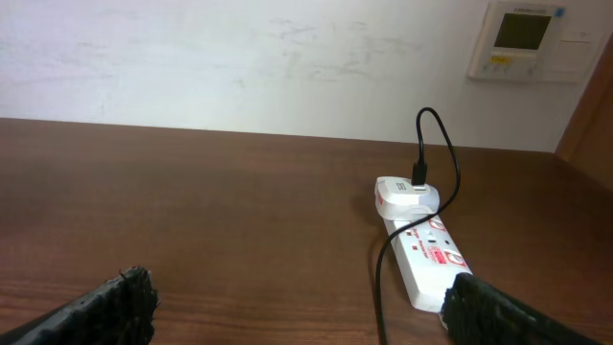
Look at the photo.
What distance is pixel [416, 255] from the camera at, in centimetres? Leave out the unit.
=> 31.5
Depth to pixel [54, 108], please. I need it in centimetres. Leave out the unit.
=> 59.2
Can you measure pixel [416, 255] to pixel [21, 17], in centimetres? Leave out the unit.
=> 70.9
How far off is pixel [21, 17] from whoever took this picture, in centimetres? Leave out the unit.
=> 51.7
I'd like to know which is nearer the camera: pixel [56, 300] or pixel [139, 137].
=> pixel [56, 300]
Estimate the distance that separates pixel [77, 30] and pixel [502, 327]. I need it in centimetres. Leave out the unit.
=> 68.8
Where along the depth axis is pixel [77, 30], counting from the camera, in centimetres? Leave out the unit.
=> 52.7
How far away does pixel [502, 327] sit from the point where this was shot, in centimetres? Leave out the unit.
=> 7.0
